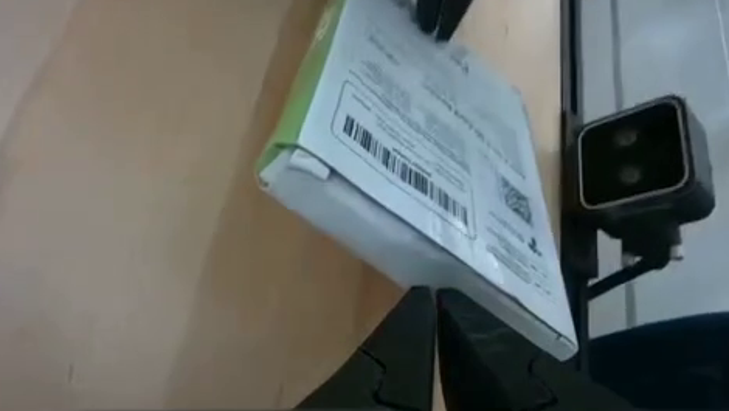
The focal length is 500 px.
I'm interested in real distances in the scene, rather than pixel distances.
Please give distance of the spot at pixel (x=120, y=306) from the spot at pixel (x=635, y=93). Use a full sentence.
The spot at pixel (x=635, y=93) lies at a distance from the spot at pixel (x=120, y=306) of about 100.7 inches.
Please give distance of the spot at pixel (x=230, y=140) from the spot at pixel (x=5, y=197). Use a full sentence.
The spot at pixel (x=5, y=197) lies at a distance from the spot at pixel (x=230, y=140) of about 2.0 inches.
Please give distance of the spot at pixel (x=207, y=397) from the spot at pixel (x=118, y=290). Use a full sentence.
The spot at pixel (x=118, y=290) lies at a distance from the spot at pixel (x=207, y=397) of about 1.2 inches.
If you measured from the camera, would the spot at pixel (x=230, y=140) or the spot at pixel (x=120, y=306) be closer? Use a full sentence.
Of the spot at pixel (x=230, y=140) and the spot at pixel (x=120, y=306), the one in front from the camera's view is the spot at pixel (x=120, y=306).
